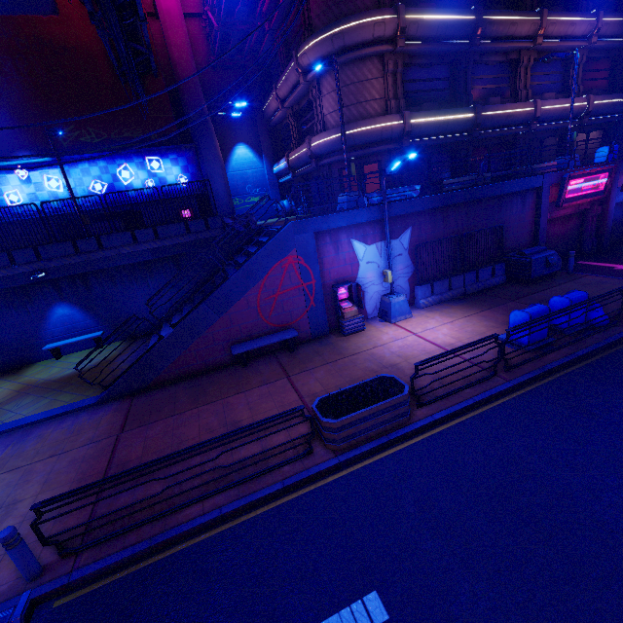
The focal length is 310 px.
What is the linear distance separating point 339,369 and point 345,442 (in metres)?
3.50

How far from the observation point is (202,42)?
24641mm

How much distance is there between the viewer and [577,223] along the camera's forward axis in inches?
704

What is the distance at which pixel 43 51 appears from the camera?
688 inches

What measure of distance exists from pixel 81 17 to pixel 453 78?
858 inches

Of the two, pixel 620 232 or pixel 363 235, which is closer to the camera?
pixel 363 235

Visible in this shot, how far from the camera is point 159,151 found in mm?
19969

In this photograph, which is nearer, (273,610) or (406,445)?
(273,610)

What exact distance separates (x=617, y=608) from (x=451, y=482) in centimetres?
239

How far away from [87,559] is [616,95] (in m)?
36.8

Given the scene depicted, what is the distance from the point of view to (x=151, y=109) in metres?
19.9

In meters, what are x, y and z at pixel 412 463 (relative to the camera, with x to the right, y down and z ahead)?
(2.09, 3.16, 6.47)

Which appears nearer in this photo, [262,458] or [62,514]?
[62,514]

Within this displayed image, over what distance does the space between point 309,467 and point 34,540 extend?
5.41 meters

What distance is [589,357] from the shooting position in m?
8.88

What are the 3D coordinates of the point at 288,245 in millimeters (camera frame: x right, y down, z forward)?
(-836, -2401, 11383)

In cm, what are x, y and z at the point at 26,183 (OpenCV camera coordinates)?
(-1657, -745, 1812)

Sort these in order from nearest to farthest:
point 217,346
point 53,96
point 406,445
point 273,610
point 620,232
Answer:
point 273,610 → point 406,445 → point 217,346 → point 53,96 → point 620,232

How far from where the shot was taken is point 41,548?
19.0 feet

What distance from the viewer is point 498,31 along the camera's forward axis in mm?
17984

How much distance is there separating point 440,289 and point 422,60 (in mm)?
13906

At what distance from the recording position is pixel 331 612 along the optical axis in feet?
14.3

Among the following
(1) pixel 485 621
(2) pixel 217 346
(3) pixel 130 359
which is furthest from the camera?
(3) pixel 130 359
